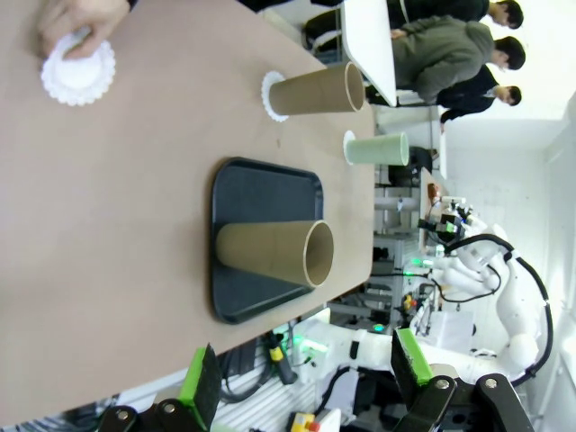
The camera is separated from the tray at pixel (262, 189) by 56 cm.
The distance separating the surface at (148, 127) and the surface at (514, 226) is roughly 465 cm.
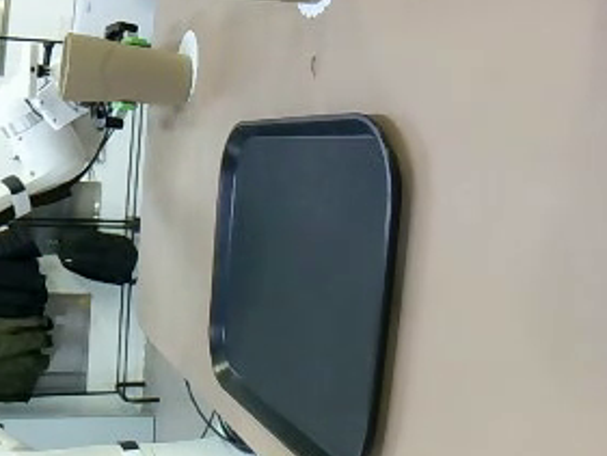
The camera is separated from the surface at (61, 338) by 434 cm.
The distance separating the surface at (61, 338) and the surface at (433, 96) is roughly 419 cm.
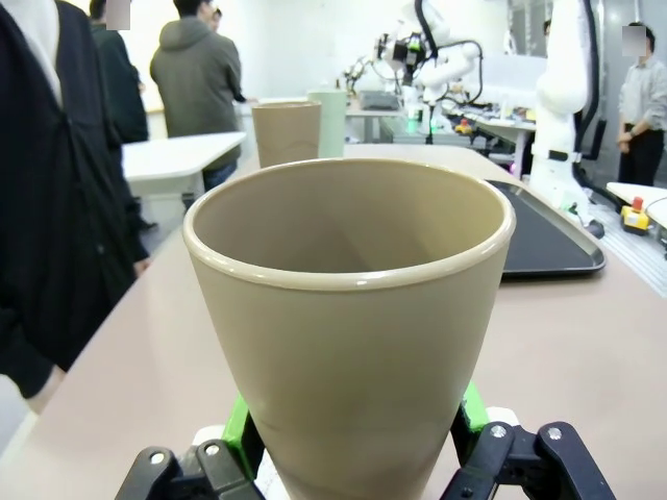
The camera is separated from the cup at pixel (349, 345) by 7 cm.
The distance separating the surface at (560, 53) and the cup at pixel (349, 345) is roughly 95 cm.
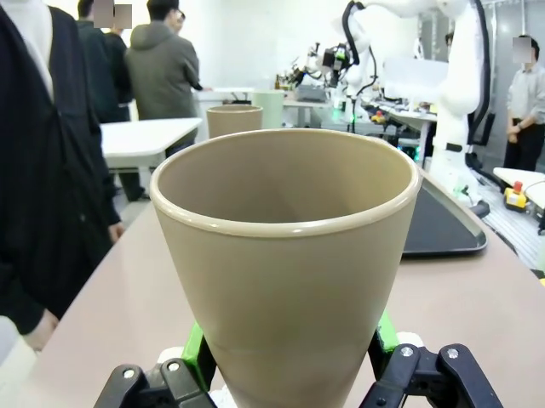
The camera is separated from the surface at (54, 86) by 42 cm.
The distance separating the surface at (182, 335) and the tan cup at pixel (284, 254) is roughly 24 cm.
